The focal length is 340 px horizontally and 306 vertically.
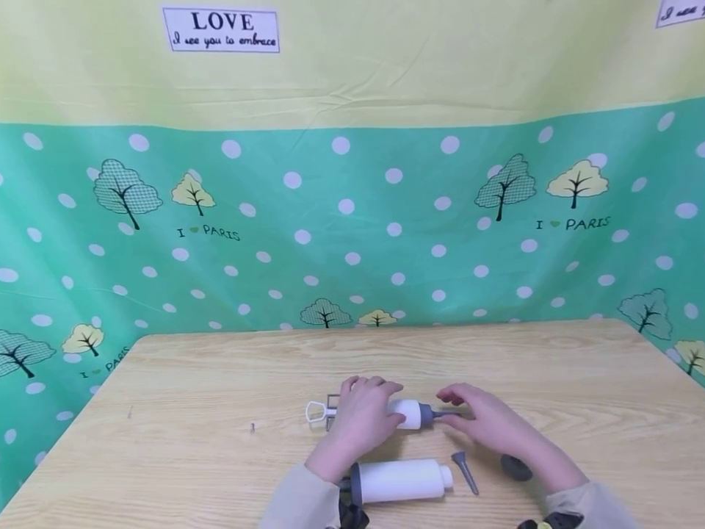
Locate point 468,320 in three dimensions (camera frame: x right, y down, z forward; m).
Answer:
(0.232, 0.124, 0.701)

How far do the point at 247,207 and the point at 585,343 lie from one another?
65.5cm

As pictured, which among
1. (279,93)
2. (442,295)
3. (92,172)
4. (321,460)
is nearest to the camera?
(321,460)

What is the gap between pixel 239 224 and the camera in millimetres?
554

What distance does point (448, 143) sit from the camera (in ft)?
1.64

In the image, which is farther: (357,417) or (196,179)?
(196,179)

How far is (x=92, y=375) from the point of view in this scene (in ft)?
2.07

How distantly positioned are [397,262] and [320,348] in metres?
0.24

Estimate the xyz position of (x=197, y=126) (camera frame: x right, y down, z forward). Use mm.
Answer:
(-212, -208, 454)

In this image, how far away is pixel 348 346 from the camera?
0.66 metres

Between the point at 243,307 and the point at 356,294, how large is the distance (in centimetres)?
23.3

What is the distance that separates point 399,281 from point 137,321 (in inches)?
21.45

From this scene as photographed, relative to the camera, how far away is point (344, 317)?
689mm

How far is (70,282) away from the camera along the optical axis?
57.5 cm

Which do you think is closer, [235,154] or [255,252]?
[235,154]

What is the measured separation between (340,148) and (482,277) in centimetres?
36.1

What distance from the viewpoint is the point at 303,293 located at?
0.64 m

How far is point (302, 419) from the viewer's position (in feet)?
1.71

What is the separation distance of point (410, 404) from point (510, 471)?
145 millimetres

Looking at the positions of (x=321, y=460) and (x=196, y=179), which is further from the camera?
(x=196, y=179)

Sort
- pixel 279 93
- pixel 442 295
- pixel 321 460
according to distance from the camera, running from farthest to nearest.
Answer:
pixel 442 295 → pixel 279 93 → pixel 321 460

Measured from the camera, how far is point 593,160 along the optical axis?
0.54 meters

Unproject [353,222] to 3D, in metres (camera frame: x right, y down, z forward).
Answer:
(0.001, -0.076, 0.560)
